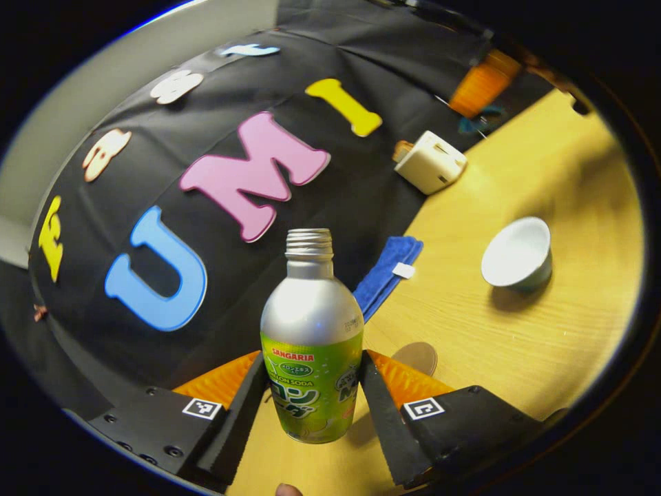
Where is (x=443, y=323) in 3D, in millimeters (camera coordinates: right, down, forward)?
(142, 106, 239)

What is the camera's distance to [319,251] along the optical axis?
11.0 centimetres

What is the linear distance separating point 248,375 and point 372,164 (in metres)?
0.763

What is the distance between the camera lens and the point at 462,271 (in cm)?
28.9

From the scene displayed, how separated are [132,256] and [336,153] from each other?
2.452 feet

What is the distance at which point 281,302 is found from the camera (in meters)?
0.105

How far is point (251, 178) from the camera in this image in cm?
58.4

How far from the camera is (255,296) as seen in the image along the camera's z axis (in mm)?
566

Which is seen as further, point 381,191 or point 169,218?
point 381,191

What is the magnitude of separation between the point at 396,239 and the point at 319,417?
0.604 m

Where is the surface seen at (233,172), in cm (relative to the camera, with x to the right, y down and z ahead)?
(-27.7, -25.0, 57.0)

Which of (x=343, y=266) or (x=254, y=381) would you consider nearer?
(x=254, y=381)

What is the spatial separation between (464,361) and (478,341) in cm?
2.6

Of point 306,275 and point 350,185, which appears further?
point 350,185

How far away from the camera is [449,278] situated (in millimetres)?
308

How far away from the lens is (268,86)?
62.1 centimetres

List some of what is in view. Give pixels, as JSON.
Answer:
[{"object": "uncapped water bottle", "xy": [312, 344]}, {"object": "table", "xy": [527, 344]}]

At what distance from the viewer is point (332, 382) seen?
0.097m
